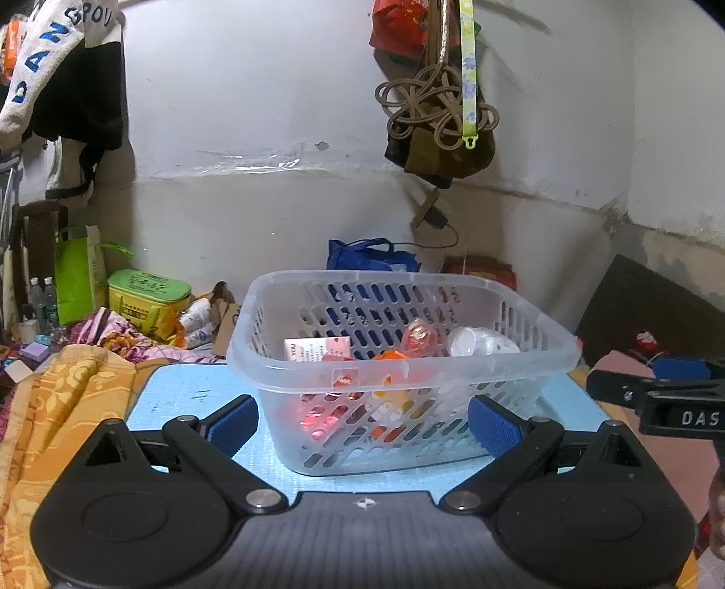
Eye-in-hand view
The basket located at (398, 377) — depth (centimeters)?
Maybe 20.6 cm.
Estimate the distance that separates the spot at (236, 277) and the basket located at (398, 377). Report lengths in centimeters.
Around 94.4 cm.
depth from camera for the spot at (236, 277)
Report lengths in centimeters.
It's roughly 103.0 cm from the lens.
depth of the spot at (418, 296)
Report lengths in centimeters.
About 39.0 cm.
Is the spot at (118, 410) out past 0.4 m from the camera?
Yes
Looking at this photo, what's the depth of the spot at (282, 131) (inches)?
Close to 33.7 in.
